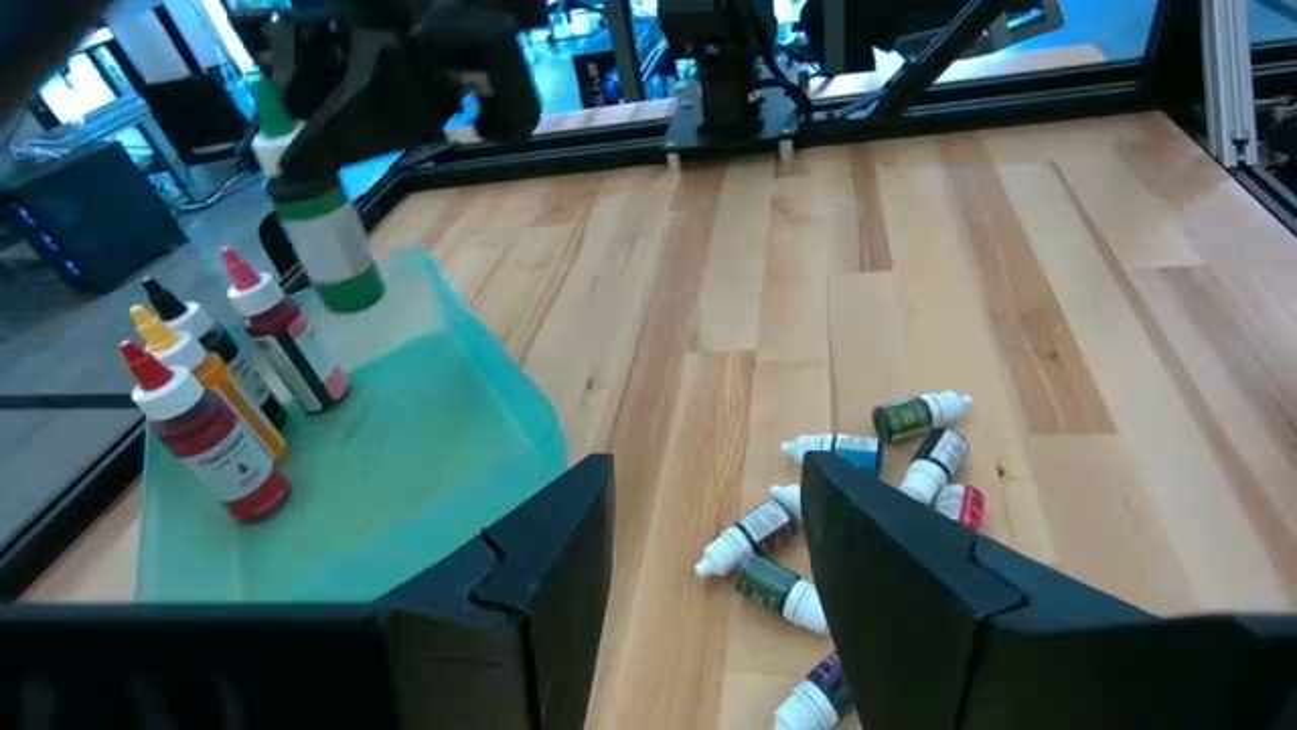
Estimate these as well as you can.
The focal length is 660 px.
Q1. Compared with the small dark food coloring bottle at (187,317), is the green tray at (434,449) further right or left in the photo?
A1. right

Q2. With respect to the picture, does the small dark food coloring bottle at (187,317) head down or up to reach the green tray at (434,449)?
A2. down

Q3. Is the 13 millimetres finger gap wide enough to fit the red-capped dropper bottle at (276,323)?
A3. nope

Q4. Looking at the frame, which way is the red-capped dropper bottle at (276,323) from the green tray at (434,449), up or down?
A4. up

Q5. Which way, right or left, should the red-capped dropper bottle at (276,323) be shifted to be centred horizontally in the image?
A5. right

